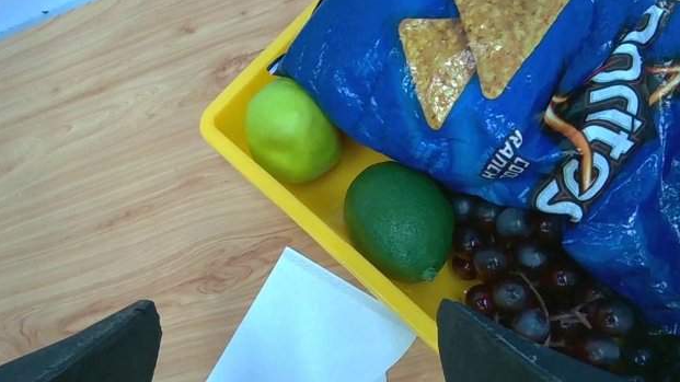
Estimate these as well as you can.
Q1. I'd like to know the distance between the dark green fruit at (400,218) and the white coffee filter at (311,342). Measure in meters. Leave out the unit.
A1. 0.11

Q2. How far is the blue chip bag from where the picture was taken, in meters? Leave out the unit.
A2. 0.24

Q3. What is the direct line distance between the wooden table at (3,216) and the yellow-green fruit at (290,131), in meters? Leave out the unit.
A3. 0.31

